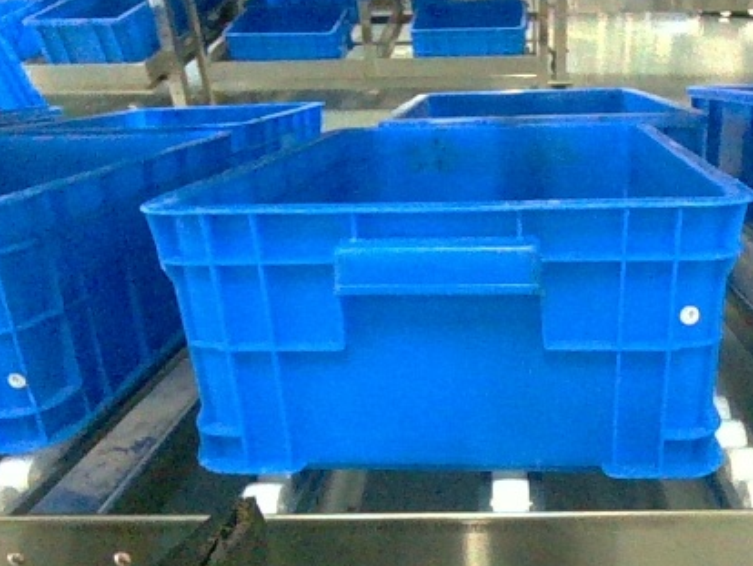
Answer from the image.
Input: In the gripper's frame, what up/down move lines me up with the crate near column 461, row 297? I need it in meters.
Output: down: 0.098
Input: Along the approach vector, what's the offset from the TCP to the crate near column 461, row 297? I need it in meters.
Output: 0.266
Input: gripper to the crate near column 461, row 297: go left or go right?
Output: left
